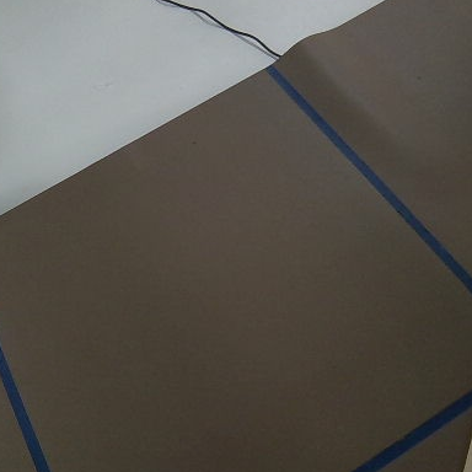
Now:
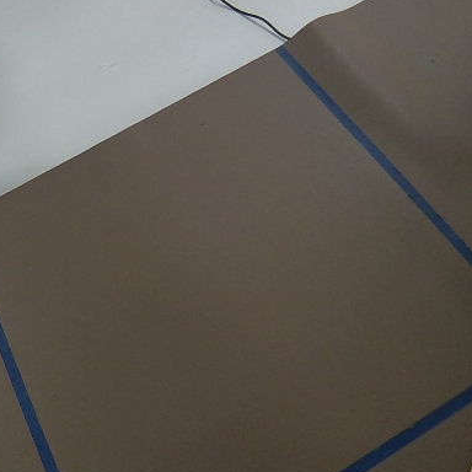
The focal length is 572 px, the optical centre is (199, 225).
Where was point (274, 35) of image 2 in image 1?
[265, 53]
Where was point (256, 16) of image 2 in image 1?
[247, 34]
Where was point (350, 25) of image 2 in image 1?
[338, 44]
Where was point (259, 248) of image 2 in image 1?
[252, 265]
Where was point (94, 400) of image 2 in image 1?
[90, 416]
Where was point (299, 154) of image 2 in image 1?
[289, 171]
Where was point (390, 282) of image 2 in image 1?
[379, 296]
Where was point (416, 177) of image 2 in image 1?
[403, 193]
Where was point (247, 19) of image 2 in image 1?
[239, 37]
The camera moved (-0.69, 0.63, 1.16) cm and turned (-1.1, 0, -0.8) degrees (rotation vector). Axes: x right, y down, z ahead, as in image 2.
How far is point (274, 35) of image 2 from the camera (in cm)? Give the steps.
Same point in image 1: (265, 53)
Lens distortion: small
Without the rotation = (265, 53) rotated by (1.1, 0, 0.8) degrees = (268, 42)
Disparity in y = 42 − 35 = 7 px, too small to triangulate
Depth by eye ≈ 79.5 cm
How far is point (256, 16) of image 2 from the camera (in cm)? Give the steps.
Same point in image 1: (247, 34)
Lens distortion: small
Without the rotation = (247, 34) rotated by (1.1, 0, 0.8) degrees = (250, 22)
Disparity in x = 250 − 256 = -6 px, too small to triangulate
Depth by eye ≈ 81.5 cm
